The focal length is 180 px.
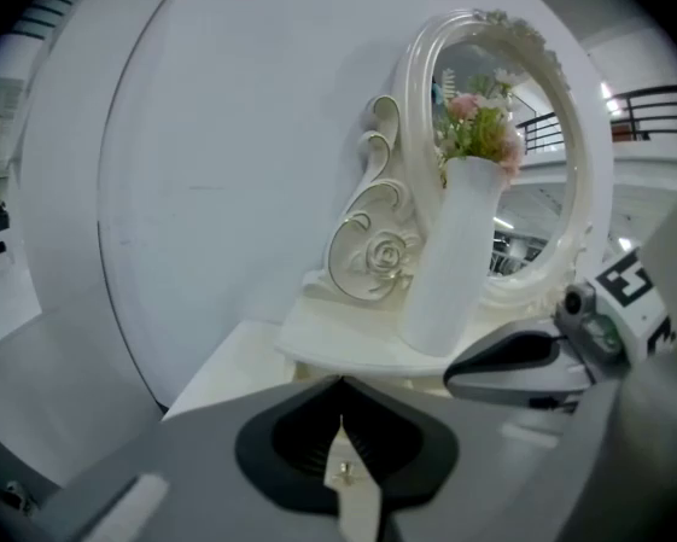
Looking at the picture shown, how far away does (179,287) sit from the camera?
335 mm

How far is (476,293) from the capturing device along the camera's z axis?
182 mm

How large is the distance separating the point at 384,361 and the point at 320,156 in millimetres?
313

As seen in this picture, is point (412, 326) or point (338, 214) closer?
point (412, 326)

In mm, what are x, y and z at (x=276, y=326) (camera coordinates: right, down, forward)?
(-123, 110, 340)

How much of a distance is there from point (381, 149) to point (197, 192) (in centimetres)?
33.4

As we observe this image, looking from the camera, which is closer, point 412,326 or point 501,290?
point 412,326

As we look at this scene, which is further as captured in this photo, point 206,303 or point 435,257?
point 206,303

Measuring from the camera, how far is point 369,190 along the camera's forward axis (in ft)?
0.802

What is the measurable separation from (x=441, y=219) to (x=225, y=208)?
344mm

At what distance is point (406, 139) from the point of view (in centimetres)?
21.6

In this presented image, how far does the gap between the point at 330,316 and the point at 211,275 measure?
0.262 m

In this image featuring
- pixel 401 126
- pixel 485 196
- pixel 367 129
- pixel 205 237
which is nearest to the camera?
pixel 485 196

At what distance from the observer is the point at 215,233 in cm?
30.5

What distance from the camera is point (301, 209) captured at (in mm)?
295

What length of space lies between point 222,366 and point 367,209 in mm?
318

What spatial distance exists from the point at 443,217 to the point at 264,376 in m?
0.314

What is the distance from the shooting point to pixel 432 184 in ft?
0.756

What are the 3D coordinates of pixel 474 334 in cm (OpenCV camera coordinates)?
(24.8, 11.2, 27.4)

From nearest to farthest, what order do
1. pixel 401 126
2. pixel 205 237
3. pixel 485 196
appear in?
pixel 485 196, pixel 401 126, pixel 205 237

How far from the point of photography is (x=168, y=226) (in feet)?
0.987

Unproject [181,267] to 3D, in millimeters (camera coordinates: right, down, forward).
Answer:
(-340, -14, 323)

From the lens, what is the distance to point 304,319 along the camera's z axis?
0.238 meters
